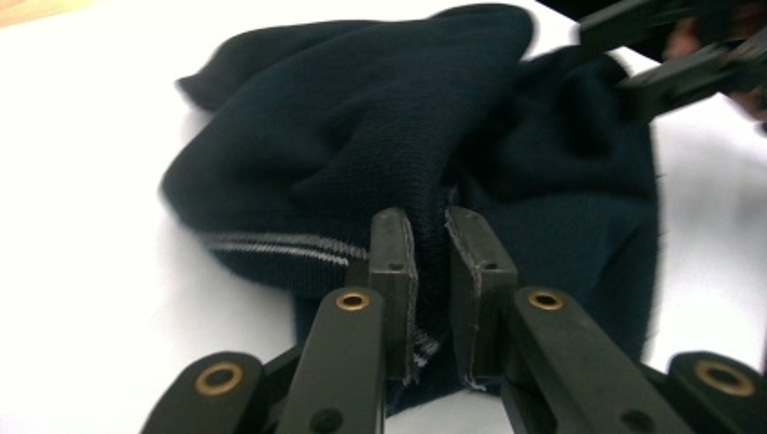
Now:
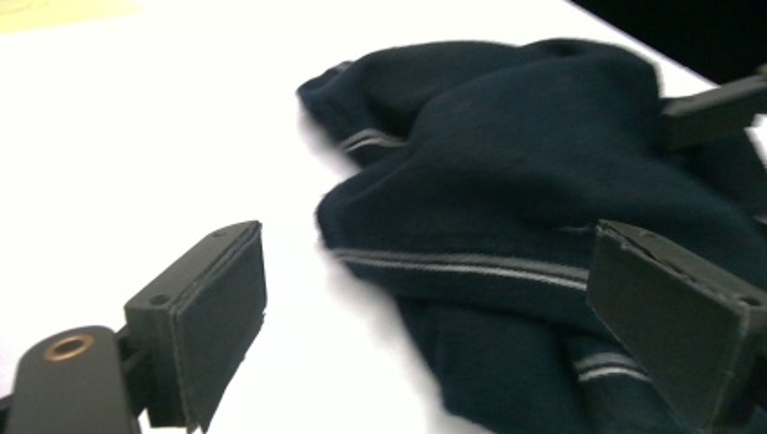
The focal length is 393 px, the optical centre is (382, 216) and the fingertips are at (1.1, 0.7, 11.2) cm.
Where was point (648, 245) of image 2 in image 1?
[460, 222]
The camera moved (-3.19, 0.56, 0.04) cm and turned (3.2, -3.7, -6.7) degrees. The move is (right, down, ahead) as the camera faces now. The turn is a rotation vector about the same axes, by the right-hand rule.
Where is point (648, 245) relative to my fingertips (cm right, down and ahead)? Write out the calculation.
Match in image 1: (460, 222)
Lens distortion: small
Corrected for the turn = (460, 222) rotated by (-3.2, 3.7, 6.7) degrees = (484, 255)
Disparity in x = 484 − 648 = -164 px
Pixels from centre = 484 − 382 = 102 px
Depth = (focal length × move right − pixels from centre × move ahead) ÷ disparity = (393 × (-3.19) − 102 × 0.04) ÷ (-164) = (-1253.67 − 4.08) ÷ (-164) = -1257.75 ÷ (-164) = 7.7 cm
Right of the camera = (x − centre x) × depth ÷ focal length = (648 − 382) × 7.7 ÷ 393 = 5.2 cm
Down from the camera = (y − centre y) × depth ÷ focal length = (245 − 216) × 7.7 ÷ 393 = 0.6 cm
From the fingertips = (right, down, depth) − fingertips = (5.2, 0.6, 7.7) − (1.1, 0.7, 11.2) = (4.1, -0.1, -3.5) cm
Between the fingers? maybe
